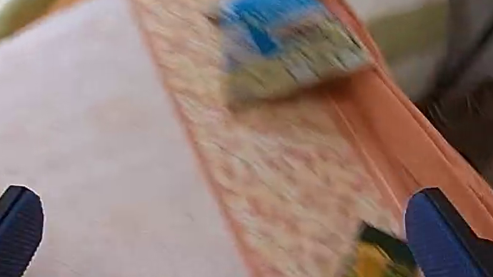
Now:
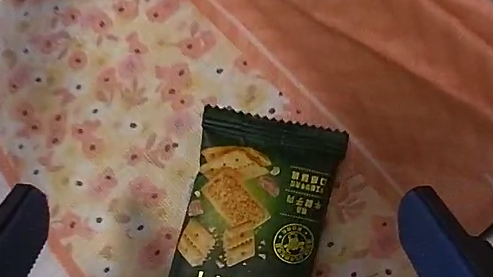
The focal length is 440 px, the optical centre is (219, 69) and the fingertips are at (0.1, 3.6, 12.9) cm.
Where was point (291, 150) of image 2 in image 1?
[398, 252]
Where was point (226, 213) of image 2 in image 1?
out of view
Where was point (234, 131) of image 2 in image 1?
[373, 237]
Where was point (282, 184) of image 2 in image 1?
[390, 267]
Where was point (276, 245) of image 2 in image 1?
out of view
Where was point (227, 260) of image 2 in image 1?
out of view
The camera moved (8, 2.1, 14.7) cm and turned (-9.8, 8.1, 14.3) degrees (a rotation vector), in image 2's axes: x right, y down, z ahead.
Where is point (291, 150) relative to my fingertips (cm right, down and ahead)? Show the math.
Same point in image 1: (398, 252)
Lens distortion: too large to triangulate
Depth by eye ≈ 15.1 cm
Right of the camera = (x - centre x) × depth / focal length = (291 - 219) × 15.1 / 440 = 2.5 cm
Down from the camera = (y - centre y) × depth / focal length = (150 - 69) × 15.1 / 440 = 2.8 cm
From the fingertips = (right, down, depth) - fingertips = (2.5, 2.8, 15.1) - (0.1, 3.6, 12.9) = (2.4, -0.8, 2.2) cm
Between the fingers? no
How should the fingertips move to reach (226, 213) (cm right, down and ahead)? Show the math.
Same point in image 1: out of view, so can't triangulate
Depth by eye ≈ 14.5 cm
Right of the camera ≈ 0.2 cm
Down from the camera ≈ 4.9 cm
From the fingertips = (right, down, depth) - fingertips = (0.2, 4.9, 14.5) - (0.1, 3.6, 12.9) = (0.1, 1.3, 1.6) cm
Between the fingers? maybe
